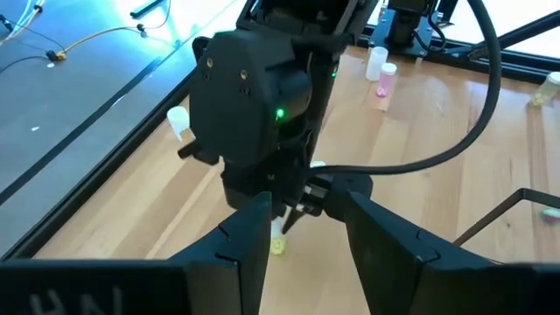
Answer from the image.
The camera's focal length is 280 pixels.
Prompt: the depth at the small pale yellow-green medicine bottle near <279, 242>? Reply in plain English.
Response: The small pale yellow-green medicine bottle near <279, 242> sits about 38.3 centimetres away.

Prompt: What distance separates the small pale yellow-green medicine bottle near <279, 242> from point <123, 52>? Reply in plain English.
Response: 247.8 centimetres or so.

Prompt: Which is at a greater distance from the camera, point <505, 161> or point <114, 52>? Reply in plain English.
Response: The farther one is point <114, 52>.

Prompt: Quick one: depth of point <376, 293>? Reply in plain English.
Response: Estimated at 7.9 centimetres.

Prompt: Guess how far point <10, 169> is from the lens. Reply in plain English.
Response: Estimated at 161.1 centimetres.

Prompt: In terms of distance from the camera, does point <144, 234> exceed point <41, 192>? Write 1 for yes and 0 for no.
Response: 0

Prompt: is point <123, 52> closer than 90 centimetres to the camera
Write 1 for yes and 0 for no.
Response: 0

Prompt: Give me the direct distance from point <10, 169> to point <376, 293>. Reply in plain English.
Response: Around 220.6 centimetres.

